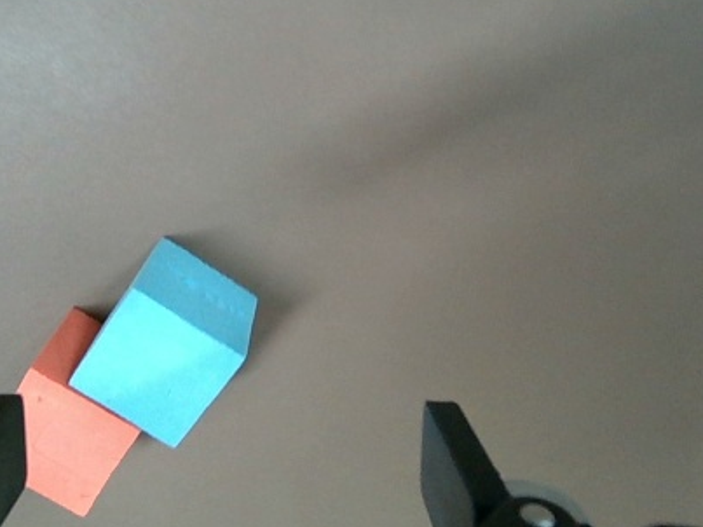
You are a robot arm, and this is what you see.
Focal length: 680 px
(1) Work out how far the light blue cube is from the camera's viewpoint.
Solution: Estimated at 29.9 centimetres.
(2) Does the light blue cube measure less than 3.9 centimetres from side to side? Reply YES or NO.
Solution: NO
